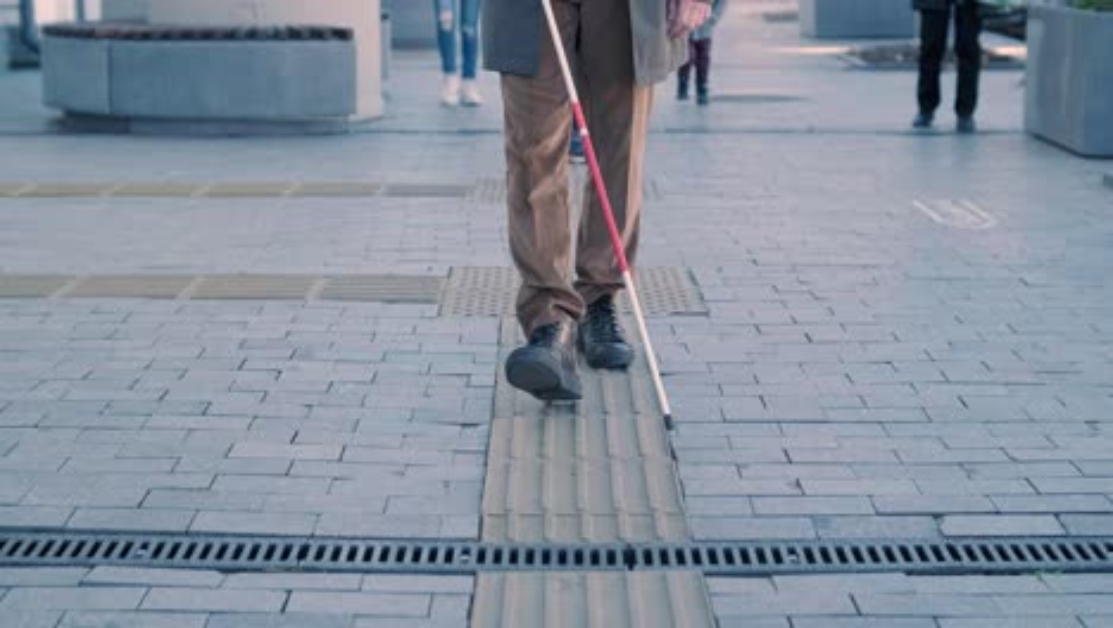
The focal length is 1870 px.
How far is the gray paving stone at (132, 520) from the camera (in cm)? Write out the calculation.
Edge pixels: (71, 517), (191, 520)
True size ≈ 27.9 cm
Apparent size = √((191 - 71)² + (520 - 517)²) = 120 px
Distance = focal length × true size / apparent size = 1870 × 27.9 / 120 = 434.8 cm
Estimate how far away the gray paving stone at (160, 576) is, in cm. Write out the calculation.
Edge pixels: (86, 575), (223, 579)
True size ≈ 29.2 cm
Apparent size = √((223 - 86)² + (579 - 575)²) = 137 px
Distance = focal length × true size / apparent size = 1870 × 29.2 / 137 = 398.6 cm
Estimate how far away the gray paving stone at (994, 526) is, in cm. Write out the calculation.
Edge pixels: (939, 524), (1062, 525)
True size ≈ 28.5 cm
Apparent size = √((1062 - 939)² + (525 - 524)²) = 123 px
Distance = focal length × true size / apparent size = 1870 × 28.5 / 123 = 433.3 cm
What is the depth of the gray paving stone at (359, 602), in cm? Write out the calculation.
Edge pixels: (289, 600), (429, 605)
True size ≈ 28.9 cm
Apparent size = √((429 - 289)² + (605 - 600)²) = 140 px
Distance = focal length × true size / apparent size = 1870 × 28.9 / 140 = 386.0 cm
